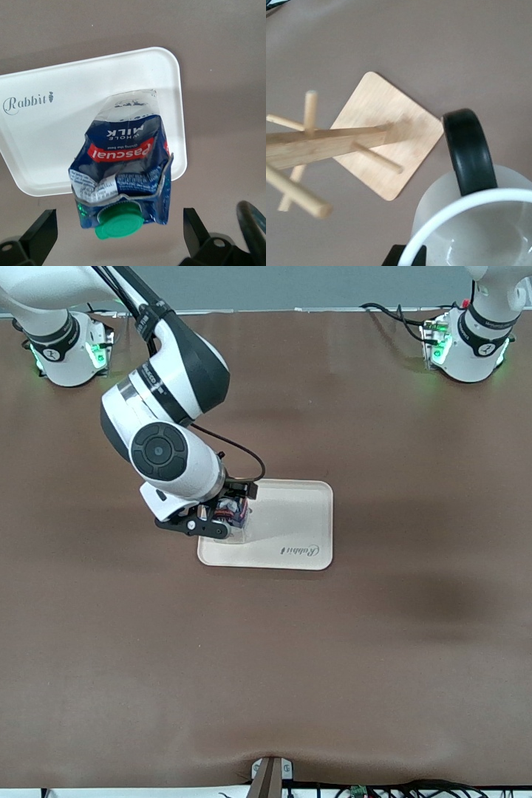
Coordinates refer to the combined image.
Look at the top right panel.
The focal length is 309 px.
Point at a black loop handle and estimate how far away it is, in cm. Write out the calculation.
Location: (470, 153)
Endpoints: (458, 110), (479, 190)
Size in pixels = √((479 − 458)² + (190 − 110)²) = 83 px
Real size ≈ 3.6 cm
Depth = focal length × real size / size in pixels = 309 × 3.6 / 83 = 13.4 cm
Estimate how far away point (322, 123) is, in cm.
53.7
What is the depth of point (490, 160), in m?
0.124
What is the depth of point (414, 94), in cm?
49.8
